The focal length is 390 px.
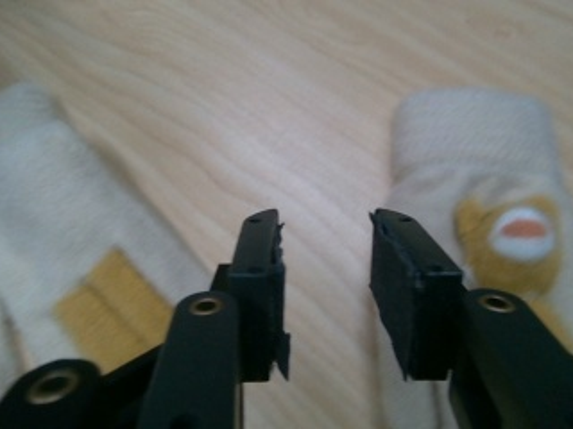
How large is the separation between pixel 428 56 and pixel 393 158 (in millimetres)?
80

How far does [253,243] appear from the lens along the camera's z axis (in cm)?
8.7

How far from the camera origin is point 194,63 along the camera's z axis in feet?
0.79

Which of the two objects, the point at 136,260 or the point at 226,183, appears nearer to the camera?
the point at 136,260

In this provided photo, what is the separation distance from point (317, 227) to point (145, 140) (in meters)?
0.11

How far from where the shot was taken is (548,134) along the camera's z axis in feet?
0.64

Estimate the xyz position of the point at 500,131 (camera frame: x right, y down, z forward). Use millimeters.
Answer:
(106, -41, 190)

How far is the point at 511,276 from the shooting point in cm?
14.0

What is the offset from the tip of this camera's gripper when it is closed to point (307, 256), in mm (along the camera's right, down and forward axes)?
(-1, 13, 64)

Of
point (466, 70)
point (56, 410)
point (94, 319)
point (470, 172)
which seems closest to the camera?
point (56, 410)

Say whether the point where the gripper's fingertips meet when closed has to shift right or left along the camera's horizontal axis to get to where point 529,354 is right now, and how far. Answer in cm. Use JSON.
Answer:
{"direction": "right", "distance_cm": 2.4}

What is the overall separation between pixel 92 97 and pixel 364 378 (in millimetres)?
213

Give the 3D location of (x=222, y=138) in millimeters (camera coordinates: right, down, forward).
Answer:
(-34, -41, 210)

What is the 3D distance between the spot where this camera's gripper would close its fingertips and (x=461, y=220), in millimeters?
77

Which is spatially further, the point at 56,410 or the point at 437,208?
the point at 437,208

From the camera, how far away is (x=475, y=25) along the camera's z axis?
239 mm

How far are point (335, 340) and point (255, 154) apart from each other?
0.10m

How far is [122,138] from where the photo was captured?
0.704 feet

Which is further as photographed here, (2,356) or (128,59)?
(128,59)

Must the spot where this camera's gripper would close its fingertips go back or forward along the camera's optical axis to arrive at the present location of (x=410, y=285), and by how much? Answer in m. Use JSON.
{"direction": "back", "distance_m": 0.039}

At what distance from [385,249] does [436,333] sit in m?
0.02

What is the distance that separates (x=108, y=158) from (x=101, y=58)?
82mm

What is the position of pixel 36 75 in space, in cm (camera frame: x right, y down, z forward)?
(-15.6, -8.7, 24.3)

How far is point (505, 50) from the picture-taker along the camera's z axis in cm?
22.8

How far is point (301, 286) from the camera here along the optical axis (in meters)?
0.17

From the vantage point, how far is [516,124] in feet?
0.63

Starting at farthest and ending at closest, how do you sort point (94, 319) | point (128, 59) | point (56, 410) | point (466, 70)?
point (128, 59)
point (466, 70)
point (94, 319)
point (56, 410)
